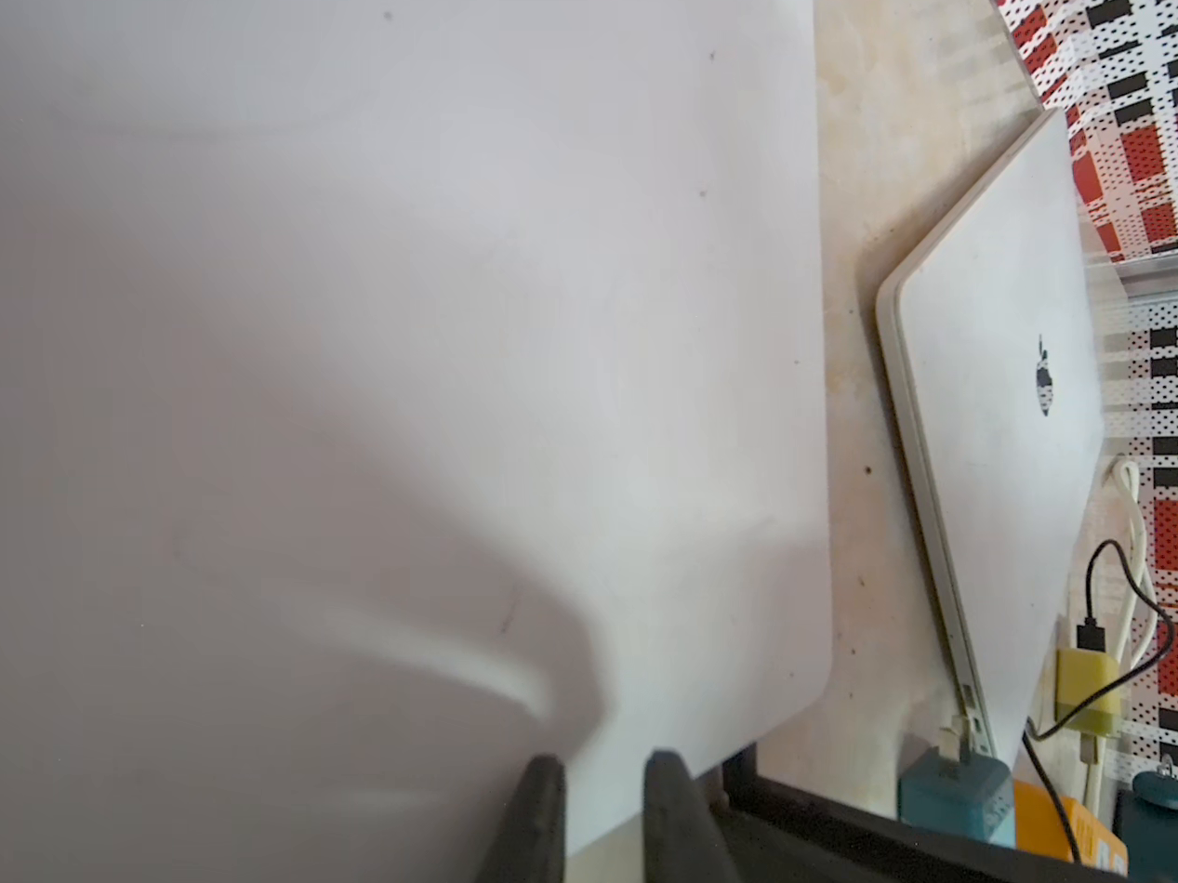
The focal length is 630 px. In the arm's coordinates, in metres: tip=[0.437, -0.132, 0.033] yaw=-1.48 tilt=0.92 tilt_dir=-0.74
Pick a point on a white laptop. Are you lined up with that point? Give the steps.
White laptop: at (982, 309)
Going straight down, the gripper lands at: (571, 776)
Offset right in the image: about 0.218 m
Offset up in the image: about 0.112 m
Image right, in the arm's axes = (cos(yaw), sin(yaw)) = (cos(-1.48), sin(-1.48)) = (0.091, -0.996)
Image up, in the arm's axes = (-sin(yaw), cos(yaw)) = (0.996, 0.091)
Move = offset right * image right + offset up * image up = 0.218 * (0.091, -0.996) + 0.112 * (0.996, 0.091) = (0.131, -0.207) m
Goal = tip + move = (0.437, -0.132) + (0.131, -0.207) = (0.568, -0.339) m
Distance to move = sqrt(0.131^2 + (-0.207)^2) = 0.245 m
Lined up (within 0.02 m)? 0.245 >= 0.02, so no
